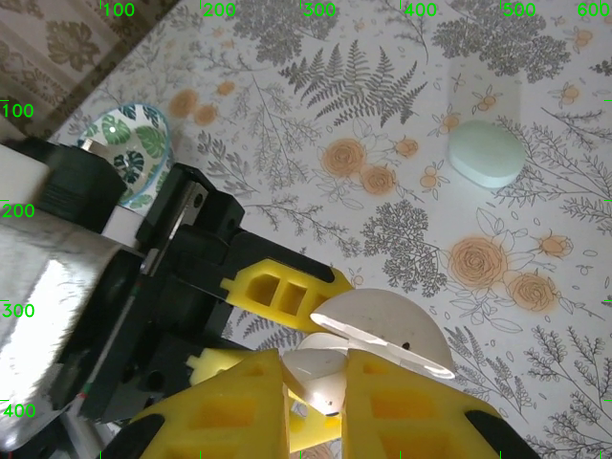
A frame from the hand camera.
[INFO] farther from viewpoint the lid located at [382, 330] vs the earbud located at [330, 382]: the lid
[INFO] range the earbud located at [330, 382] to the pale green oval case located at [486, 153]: 26 cm
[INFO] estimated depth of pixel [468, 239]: 29 cm
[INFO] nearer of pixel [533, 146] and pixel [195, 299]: pixel [195, 299]
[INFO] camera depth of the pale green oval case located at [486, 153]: 28 cm
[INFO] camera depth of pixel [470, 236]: 29 cm
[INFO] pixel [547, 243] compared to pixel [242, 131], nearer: pixel [547, 243]
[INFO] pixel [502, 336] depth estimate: 26 cm
